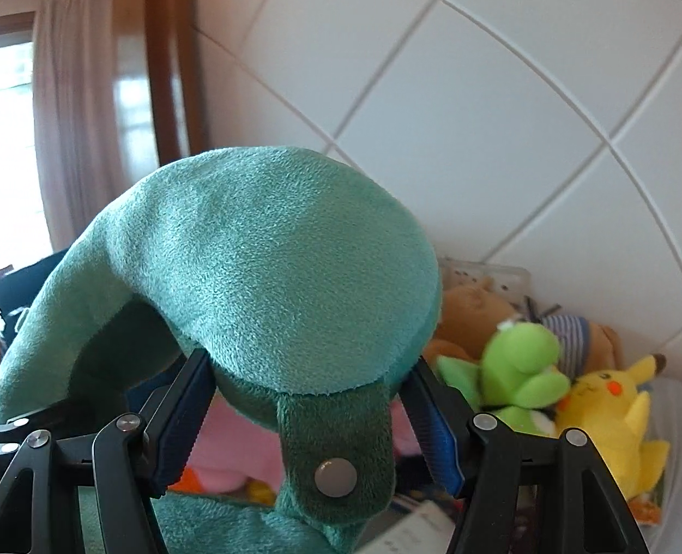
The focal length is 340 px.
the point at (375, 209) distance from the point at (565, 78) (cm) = 60.1
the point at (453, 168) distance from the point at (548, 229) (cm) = 22.4
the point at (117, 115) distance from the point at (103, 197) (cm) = 69.7
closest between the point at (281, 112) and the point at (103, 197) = point at (281, 112)
